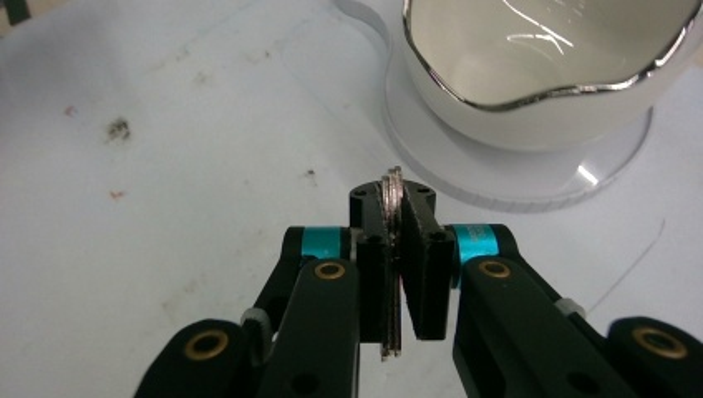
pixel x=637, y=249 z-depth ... 8 inches
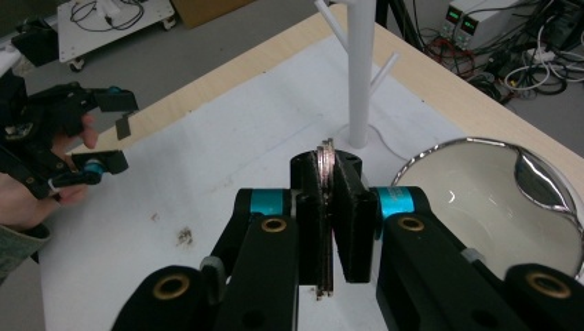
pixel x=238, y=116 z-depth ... 17 inches
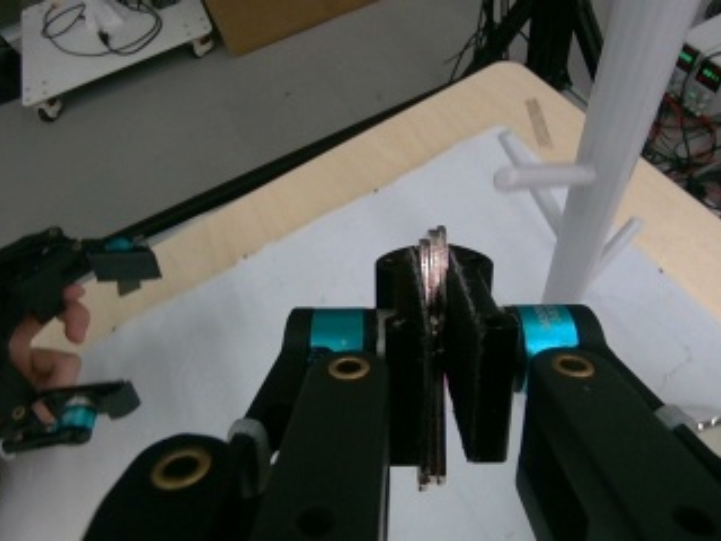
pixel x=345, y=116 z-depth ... 57 inches
